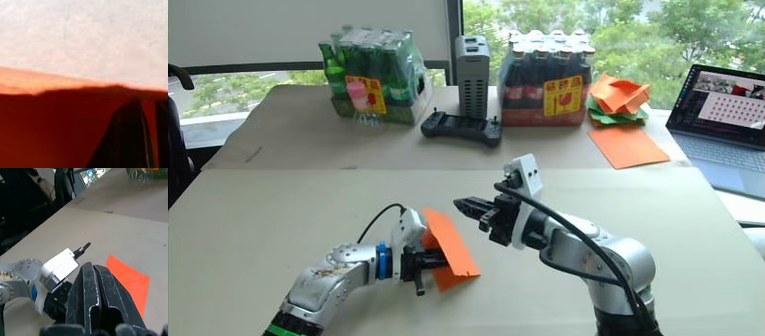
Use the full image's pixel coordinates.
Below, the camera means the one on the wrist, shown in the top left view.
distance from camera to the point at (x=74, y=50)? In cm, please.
12.3 centimeters.
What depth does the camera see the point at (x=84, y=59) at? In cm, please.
12.2 centimeters.
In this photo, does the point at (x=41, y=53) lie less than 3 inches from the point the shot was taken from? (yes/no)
No.
